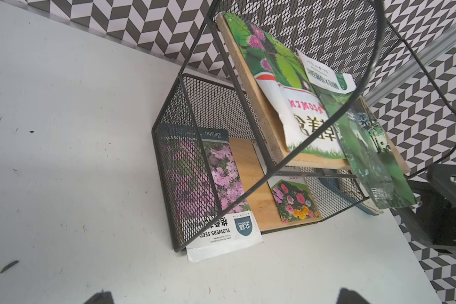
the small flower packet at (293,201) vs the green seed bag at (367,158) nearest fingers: The green seed bag.
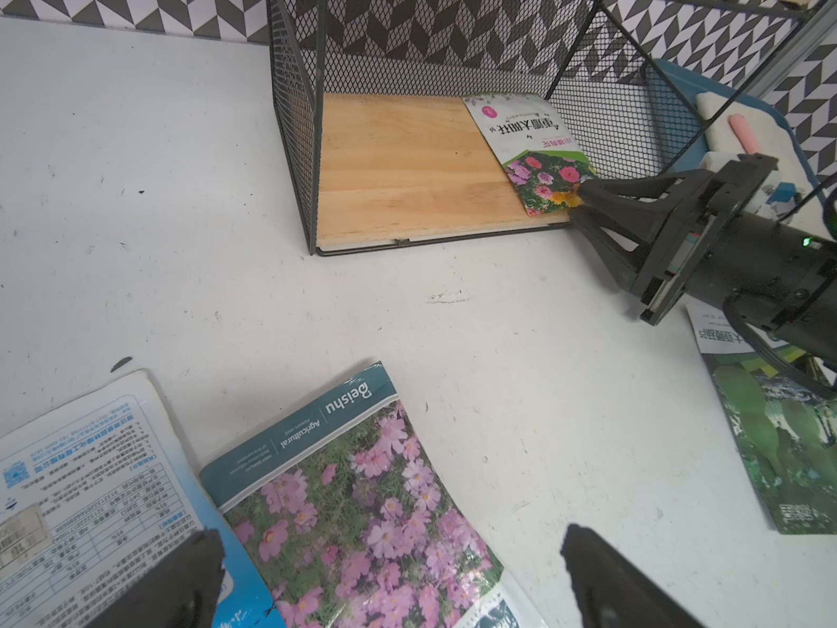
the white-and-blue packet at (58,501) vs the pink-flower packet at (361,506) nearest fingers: The pink-flower packet.
